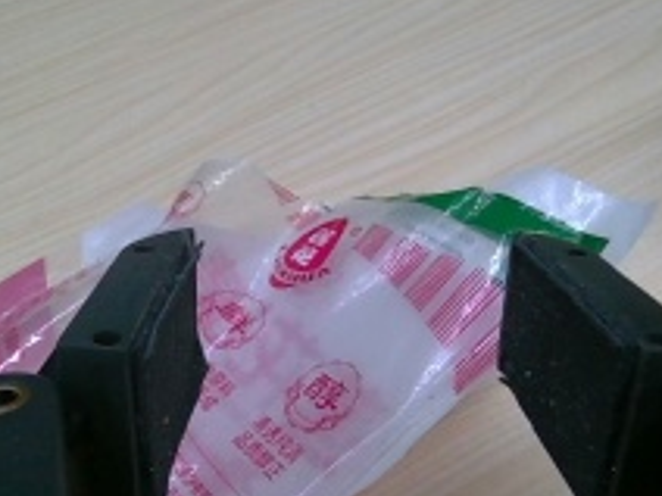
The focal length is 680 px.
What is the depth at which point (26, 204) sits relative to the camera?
28.6 centimetres

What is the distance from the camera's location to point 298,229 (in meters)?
0.189

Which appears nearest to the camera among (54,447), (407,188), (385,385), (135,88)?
(54,447)

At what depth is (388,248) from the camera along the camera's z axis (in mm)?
171

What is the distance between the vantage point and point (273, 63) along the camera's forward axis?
34.0 cm

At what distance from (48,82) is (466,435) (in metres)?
0.281

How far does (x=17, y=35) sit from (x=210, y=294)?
11.47 inches

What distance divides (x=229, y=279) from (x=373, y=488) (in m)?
0.071

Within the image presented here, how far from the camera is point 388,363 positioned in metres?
0.154

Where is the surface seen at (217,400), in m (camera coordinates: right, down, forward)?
(-0.028, 0.037, 0.162)

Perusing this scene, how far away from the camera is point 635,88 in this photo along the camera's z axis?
0.295 m

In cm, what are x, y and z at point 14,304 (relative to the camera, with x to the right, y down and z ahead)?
(-9.4, 1.7, 19.7)

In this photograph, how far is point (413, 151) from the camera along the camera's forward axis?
0.283 m

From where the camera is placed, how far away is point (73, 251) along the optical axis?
26.4 cm

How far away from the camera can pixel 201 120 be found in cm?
31.4

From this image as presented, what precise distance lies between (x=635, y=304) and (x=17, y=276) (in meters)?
0.182

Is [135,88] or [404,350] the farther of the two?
[135,88]

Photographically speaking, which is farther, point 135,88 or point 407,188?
point 135,88

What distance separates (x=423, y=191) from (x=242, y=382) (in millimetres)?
128

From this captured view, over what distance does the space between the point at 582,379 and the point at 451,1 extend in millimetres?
311

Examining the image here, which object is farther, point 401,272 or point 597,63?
point 597,63

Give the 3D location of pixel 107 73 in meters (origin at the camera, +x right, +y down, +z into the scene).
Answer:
(-0.116, -0.090, 0.352)

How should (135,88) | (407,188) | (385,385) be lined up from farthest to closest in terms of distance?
(135,88) → (407,188) → (385,385)
